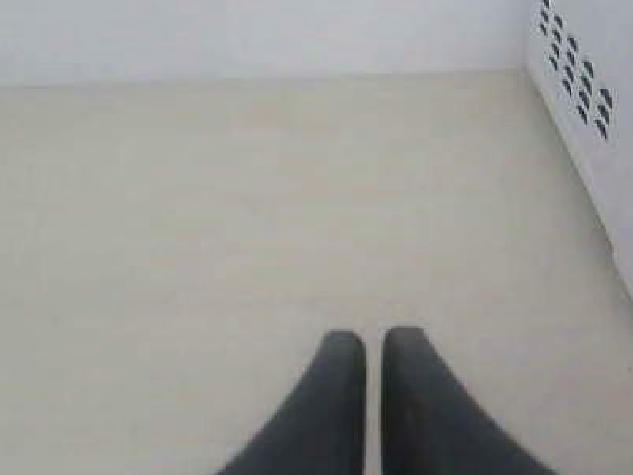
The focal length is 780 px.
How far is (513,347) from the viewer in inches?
14.17

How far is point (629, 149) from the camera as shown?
0.37 m

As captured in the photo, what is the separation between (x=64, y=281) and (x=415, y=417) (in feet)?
1.20

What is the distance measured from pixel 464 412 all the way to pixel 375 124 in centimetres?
48.2

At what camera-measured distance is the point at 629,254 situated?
376 mm

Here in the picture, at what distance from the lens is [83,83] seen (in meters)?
0.64

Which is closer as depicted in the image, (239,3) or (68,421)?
(68,421)

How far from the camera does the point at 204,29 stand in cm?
60.4

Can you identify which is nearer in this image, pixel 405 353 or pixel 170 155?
pixel 405 353

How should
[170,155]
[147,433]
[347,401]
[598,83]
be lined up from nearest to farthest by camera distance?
[347,401]
[147,433]
[598,83]
[170,155]

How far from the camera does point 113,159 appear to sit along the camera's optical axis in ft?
1.76

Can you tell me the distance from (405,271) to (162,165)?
0.652ft

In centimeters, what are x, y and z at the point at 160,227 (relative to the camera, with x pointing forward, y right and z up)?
(46.4, -9.0, 0.6)

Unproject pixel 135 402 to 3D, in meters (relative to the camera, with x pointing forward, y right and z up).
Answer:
(0.348, -0.078, -0.071)

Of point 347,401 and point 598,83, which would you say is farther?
point 598,83

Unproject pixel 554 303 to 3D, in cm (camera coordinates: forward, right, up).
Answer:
(38.3, 11.9, -3.3)

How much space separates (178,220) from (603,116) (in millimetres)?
249

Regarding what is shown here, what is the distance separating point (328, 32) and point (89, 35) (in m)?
0.18

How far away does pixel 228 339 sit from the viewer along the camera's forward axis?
0.38 meters

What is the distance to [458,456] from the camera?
0.257 feet

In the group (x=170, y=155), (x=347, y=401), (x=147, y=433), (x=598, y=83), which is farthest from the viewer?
(x=170, y=155)

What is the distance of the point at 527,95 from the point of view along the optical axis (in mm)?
587

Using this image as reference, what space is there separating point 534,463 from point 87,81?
612 mm
